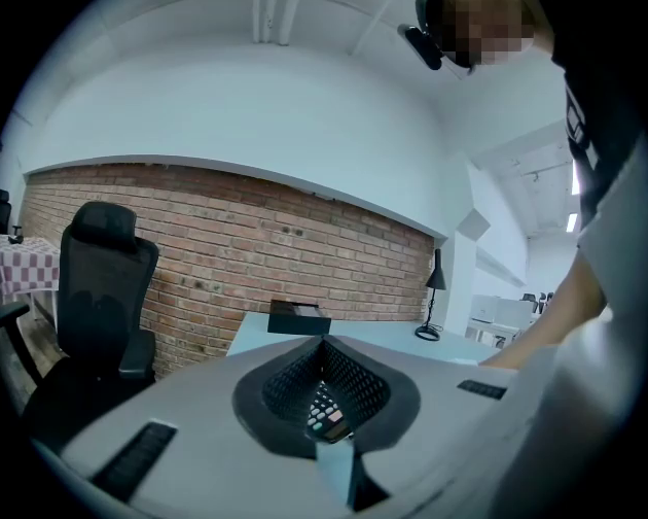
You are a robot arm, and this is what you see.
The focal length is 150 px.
Estimate the distance from the camera to point (452, 311). Measure in inches.
The depth is 34.9 in.
Can you tell how far point (427, 239) is from the camera in inches?
Maybe 41.9 in.
distance point (397, 228) and point (230, 315)
Measure in inches.
Around 43.4 in.
